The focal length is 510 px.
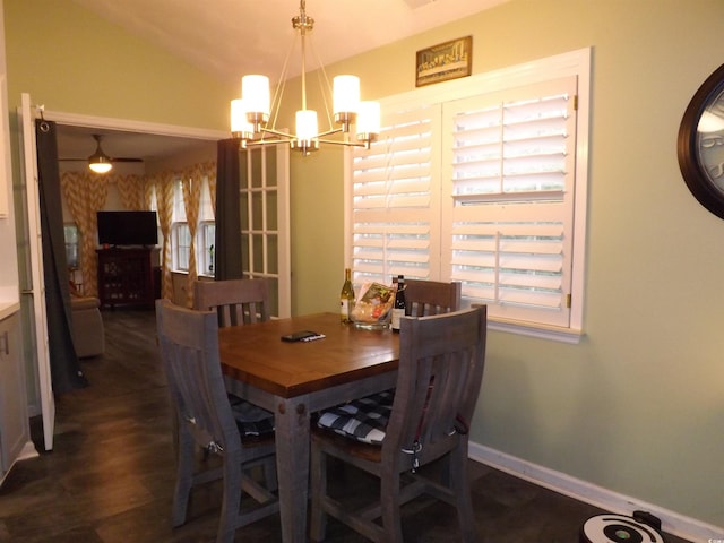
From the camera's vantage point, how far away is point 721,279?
1.96 m

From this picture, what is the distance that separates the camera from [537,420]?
2.55m

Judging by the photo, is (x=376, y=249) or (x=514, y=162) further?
(x=376, y=249)

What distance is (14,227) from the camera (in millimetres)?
2822

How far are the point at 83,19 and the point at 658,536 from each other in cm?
436

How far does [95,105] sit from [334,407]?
287 cm

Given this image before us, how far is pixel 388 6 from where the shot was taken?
283cm

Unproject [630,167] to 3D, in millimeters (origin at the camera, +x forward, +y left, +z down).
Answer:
(2170, -1149, -443)

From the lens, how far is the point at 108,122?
3.63 m

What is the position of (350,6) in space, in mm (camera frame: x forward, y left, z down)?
(2893, 68, -1513)

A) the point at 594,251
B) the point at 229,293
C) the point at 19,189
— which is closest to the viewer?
the point at 594,251

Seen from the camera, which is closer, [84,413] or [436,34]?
[436,34]

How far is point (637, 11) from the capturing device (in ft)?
6.93

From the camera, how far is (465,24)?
2703 millimetres

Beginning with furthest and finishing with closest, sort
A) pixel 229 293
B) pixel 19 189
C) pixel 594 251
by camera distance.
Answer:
pixel 19 189 → pixel 229 293 → pixel 594 251

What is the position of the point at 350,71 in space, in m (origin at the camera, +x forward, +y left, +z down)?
(3.39, 0.08, -1.33)

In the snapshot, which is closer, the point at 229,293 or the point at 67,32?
the point at 229,293

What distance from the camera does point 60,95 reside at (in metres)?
3.45

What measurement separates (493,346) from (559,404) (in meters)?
0.43

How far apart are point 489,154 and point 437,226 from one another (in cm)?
50

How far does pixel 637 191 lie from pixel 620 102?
0.39 meters

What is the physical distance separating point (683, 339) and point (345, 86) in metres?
1.70

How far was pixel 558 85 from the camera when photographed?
7.72ft
